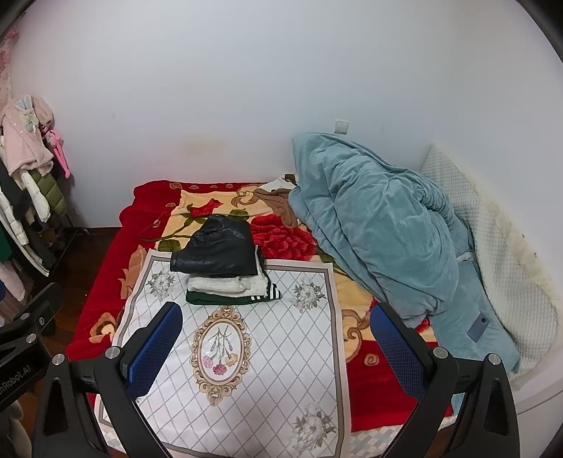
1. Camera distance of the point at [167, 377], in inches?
23.6
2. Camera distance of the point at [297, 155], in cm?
120.1
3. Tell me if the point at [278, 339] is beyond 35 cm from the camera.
yes
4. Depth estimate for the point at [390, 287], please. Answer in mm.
794
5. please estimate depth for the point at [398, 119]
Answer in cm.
115.3
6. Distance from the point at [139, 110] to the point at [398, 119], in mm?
1538
